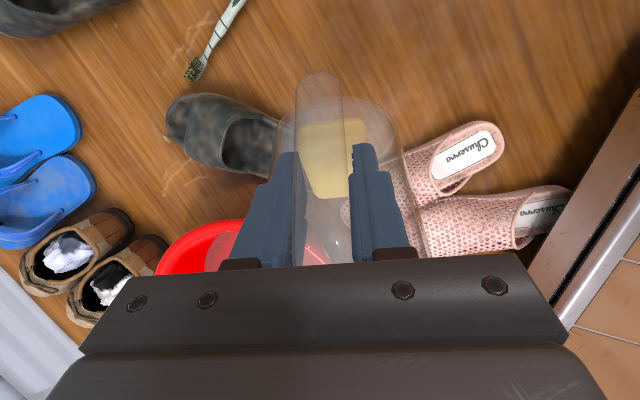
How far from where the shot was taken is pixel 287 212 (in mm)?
106

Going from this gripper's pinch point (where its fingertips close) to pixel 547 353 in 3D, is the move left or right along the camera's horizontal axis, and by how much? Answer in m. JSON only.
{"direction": "right", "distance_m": 0.032}

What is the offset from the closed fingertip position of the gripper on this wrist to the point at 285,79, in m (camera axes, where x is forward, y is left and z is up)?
(0.251, 0.053, 0.154)

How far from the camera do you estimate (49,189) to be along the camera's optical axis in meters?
0.485

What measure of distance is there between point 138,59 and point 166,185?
0.189 meters

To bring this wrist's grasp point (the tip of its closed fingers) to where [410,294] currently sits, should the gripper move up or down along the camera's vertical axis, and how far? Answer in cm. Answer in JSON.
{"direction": "down", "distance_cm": 3.4}

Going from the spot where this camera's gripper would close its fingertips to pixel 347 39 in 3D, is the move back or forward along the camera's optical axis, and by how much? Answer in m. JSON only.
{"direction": "forward", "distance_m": 0.228}

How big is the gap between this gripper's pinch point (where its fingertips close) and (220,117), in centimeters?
26.4

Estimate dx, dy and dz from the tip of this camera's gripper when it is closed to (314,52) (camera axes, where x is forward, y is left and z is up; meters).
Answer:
(0.237, 0.012, 0.184)

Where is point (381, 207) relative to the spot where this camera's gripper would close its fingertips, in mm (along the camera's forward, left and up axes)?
(-55, -16, -18)

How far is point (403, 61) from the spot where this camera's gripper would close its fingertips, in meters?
0.303

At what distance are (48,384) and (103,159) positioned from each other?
1.965ft

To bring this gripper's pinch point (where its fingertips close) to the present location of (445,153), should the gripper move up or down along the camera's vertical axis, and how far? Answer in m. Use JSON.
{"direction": "up", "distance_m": 0.048}

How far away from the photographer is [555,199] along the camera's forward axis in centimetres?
39.2

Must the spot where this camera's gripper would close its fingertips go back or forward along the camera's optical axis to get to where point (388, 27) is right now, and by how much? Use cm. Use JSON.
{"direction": "forward", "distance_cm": 21.8}

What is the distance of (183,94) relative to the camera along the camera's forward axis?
0.426m

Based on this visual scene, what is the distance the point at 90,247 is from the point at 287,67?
408 millimetres

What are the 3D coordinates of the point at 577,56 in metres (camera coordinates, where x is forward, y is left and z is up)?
(0.359, -0.321, 0.179)

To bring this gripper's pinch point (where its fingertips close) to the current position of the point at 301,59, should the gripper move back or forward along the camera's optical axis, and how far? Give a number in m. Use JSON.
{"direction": "forward", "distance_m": 0.241}

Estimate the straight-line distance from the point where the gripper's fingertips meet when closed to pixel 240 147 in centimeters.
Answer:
30.2
